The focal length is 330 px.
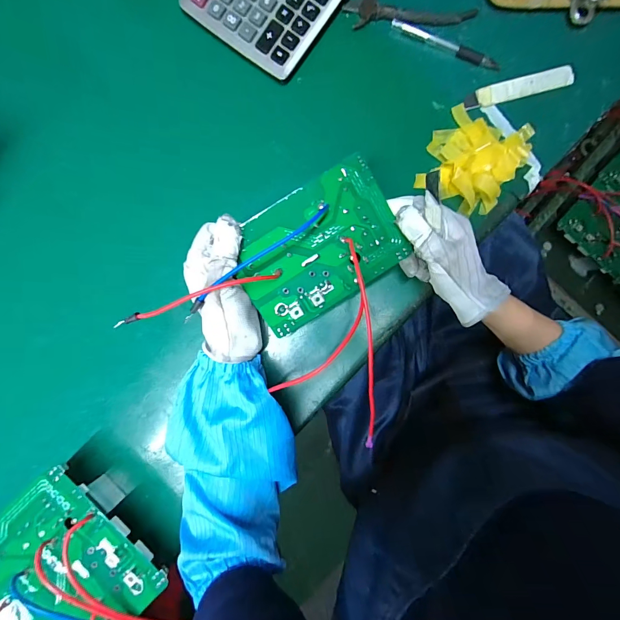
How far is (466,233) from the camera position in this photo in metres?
0.31

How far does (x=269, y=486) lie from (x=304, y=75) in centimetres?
45.6

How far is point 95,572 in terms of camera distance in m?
0.31

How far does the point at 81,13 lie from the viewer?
0.41 metres

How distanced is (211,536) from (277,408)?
0.428 ft

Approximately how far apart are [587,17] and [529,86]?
4.18 inches

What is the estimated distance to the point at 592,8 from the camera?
38.6 cm

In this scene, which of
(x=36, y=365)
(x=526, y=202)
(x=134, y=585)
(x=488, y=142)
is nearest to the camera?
(x=134, y=585)

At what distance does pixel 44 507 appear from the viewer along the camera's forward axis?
1.030 ft

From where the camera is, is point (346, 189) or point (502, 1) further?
point (502, 1)

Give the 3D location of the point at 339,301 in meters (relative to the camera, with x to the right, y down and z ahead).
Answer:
(0.029, -0.009, 0.330)

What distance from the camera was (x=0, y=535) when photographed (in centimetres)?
31.1

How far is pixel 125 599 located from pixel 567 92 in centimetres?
71.6

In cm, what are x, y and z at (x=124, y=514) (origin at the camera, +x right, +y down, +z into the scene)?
(-20.2, 22.3, 36.2)

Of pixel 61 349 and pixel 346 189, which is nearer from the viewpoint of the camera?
pixel 346 189

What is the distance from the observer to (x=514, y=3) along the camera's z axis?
391mm

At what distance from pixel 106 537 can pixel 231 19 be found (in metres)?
0.55

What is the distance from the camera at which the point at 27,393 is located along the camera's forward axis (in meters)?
0.42

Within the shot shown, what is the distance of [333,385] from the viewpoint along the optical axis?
372mm

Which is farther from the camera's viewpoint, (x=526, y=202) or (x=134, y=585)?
(x=526, y=202)

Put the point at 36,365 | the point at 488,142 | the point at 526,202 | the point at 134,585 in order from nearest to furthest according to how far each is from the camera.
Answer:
the point at 134,585
the point at 488,142
the point at 36,365
the point at 526,202

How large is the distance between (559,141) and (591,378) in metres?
0.28

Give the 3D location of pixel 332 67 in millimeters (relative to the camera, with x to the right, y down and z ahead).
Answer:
(26, -283, 387)
